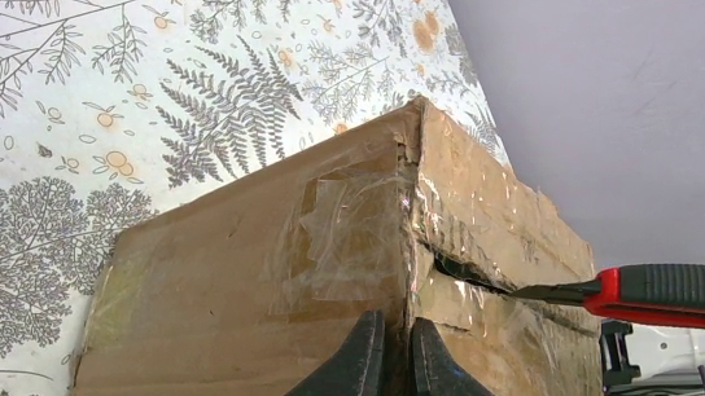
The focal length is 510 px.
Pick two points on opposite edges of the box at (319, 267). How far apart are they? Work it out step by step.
Real span: about 26.1 cm
Edges: (100, 281), (589, 252)
Apparent span = sqrt((589 - 100)^2 + (281 - 252)^2) = 490 px
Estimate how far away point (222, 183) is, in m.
0.355
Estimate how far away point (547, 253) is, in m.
0.225
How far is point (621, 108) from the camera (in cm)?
69.9
